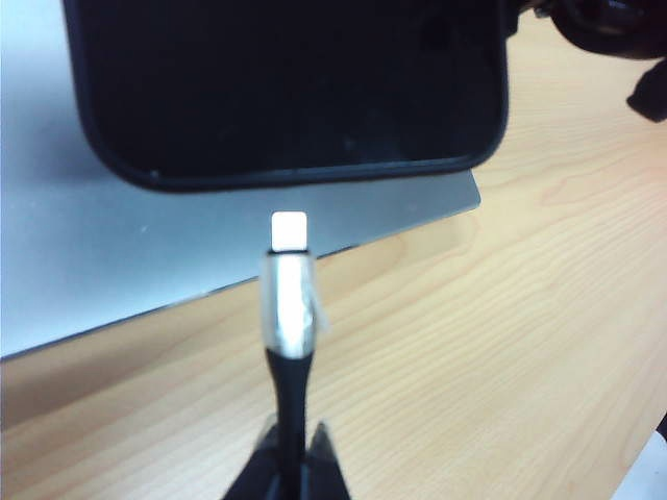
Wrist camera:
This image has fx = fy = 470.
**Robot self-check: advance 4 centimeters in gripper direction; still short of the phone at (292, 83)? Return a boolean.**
false

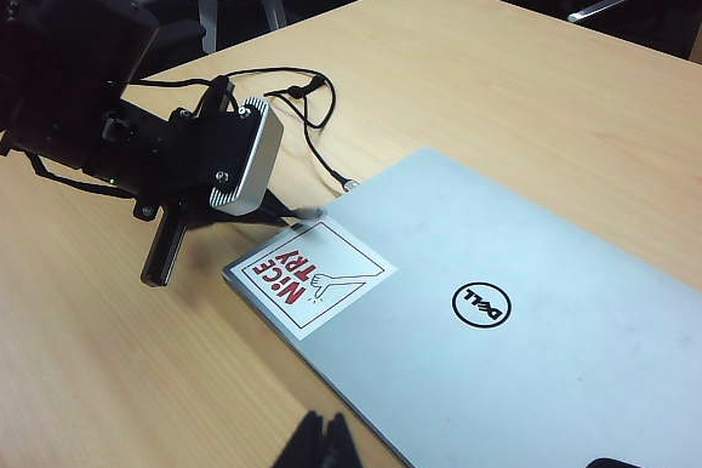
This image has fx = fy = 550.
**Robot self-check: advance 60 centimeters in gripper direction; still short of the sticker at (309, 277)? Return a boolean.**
false

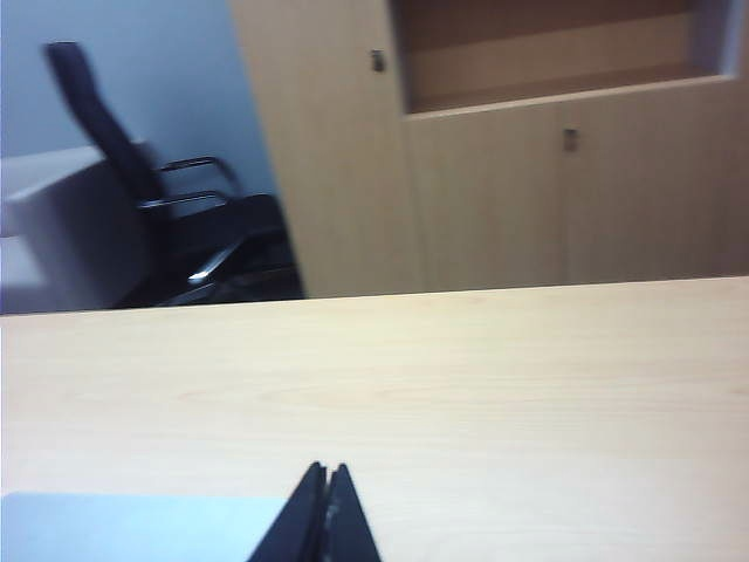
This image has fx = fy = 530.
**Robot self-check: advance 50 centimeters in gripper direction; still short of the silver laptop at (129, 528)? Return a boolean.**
false

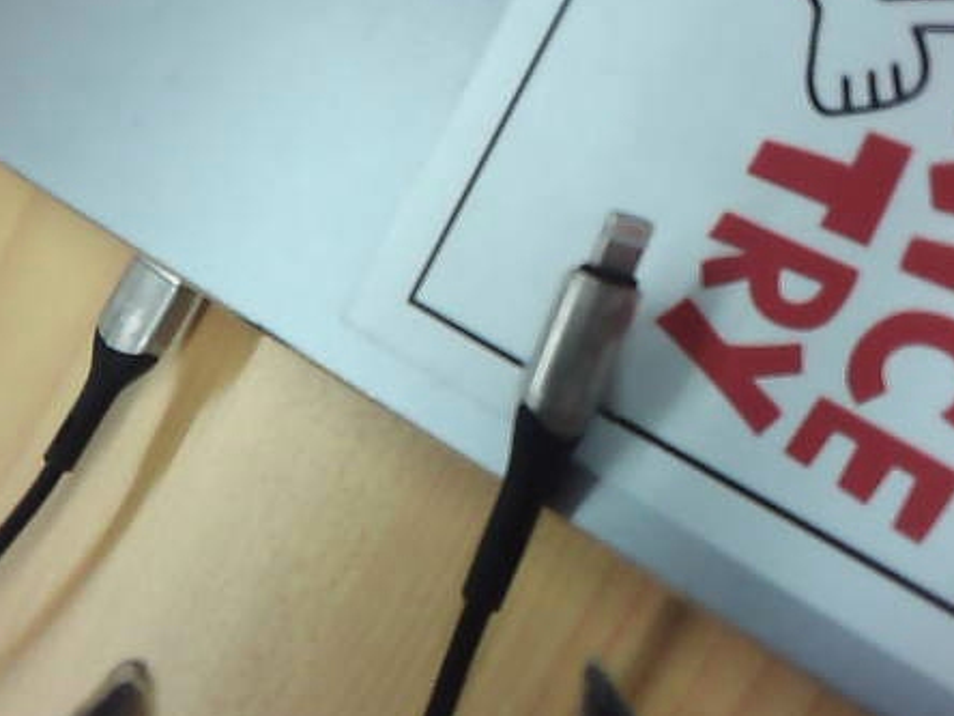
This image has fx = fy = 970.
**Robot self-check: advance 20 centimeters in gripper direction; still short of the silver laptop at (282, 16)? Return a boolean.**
false

